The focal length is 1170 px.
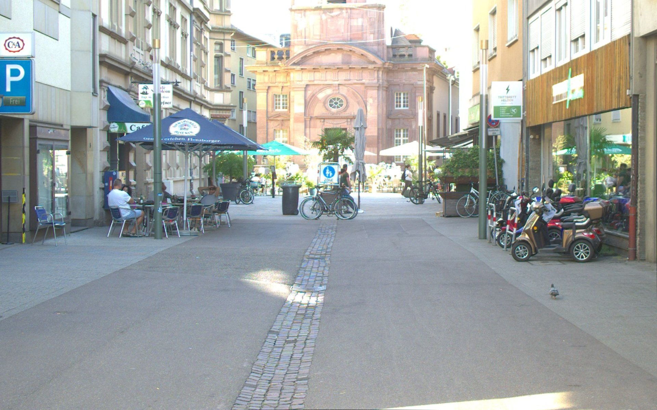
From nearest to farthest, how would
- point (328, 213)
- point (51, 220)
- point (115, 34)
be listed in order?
point (51, 220), point (115, 34), point (328, 213)

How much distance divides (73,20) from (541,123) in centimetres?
1201

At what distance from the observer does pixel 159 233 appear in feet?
90.0

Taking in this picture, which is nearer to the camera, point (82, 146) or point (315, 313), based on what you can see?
point (315, 313)

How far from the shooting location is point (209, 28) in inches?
2066

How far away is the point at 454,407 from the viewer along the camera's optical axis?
26.2 ft

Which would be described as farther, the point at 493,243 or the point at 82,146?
the point at 82,146

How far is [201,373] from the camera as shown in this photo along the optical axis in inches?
358

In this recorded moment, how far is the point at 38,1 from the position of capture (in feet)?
79.2

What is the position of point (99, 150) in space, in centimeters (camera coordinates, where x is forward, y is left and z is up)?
(3001, 580, 129)

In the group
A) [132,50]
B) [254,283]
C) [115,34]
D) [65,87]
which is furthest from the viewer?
[132,50]

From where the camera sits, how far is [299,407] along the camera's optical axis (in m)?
8.04

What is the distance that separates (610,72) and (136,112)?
48.0 feet

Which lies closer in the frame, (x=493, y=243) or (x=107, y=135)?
(x=493, y=243)

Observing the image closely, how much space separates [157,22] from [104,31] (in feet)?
30.6

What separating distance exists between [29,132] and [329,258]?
7053 millimetres

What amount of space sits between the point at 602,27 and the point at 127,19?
15.5m

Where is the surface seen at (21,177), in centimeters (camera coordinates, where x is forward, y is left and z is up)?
(2394, 622, 47)

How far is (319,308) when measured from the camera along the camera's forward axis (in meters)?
14.4

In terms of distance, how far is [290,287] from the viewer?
1670cm

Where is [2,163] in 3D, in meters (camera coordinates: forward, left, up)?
(23.94, 6.61, 0.76)

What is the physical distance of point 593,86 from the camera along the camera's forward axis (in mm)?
23393

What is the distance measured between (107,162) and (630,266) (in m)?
16.5
